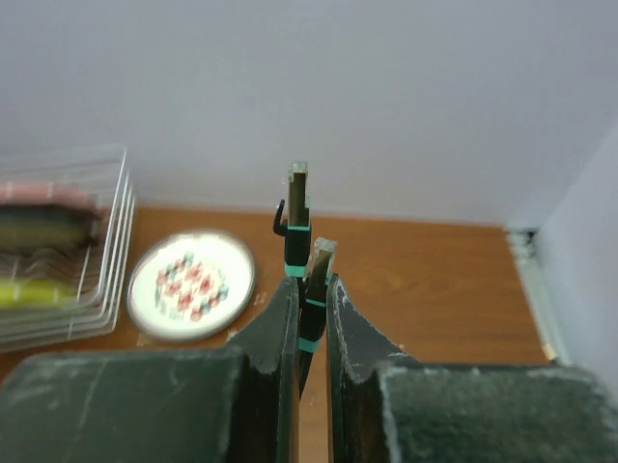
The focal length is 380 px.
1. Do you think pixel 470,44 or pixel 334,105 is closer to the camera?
Pixel 470,44 is nearer the lens.
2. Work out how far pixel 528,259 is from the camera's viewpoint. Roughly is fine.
That's 67 centimetres.
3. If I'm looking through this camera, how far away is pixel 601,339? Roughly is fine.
Maybe 53 centimetres.
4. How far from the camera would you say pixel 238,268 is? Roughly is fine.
The camera is 62 centimetres from pixel 238,268.
